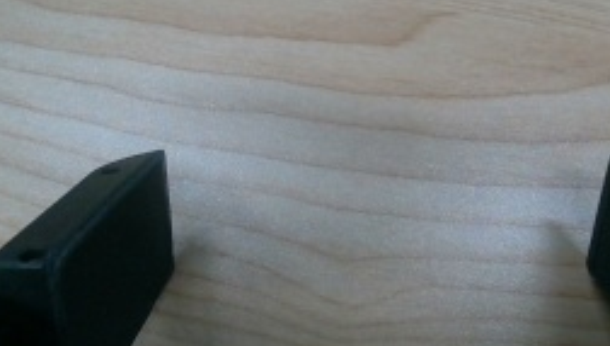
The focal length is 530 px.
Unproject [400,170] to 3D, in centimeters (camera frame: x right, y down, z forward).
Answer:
(2.0, -0.1, 11.0)

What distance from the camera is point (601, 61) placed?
12.0cm

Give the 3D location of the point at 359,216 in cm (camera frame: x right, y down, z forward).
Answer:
(1.1, 0.9, 10.6)

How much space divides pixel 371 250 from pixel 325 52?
0.05 m

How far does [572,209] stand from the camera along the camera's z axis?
105 mm

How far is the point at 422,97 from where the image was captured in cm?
11.8

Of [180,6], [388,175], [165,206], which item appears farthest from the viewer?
[180,6]

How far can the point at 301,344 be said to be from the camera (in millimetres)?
96

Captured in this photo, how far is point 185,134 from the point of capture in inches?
4.57

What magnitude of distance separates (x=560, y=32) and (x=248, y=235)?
89mm

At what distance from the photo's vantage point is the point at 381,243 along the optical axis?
103 millimetres

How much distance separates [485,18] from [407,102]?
0.03m

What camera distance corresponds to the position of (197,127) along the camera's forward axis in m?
0.12

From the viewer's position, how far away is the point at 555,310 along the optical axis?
9.6 centimetres

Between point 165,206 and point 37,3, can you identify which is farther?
point 37,3

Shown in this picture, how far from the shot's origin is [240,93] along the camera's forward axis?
120 mm

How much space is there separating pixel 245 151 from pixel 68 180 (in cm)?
3.7

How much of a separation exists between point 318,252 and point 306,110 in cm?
3.3

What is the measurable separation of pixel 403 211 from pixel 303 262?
0.074 feet

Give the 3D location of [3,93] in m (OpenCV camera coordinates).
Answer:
(-0.069, -0.018, 0.123)

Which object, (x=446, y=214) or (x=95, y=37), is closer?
(x=446, y=214)

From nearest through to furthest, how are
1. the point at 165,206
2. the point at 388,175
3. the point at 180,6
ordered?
1. the point at 165,206
2. the point at 388,175
3. the point at 180,6

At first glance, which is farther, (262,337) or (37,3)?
(37,3)
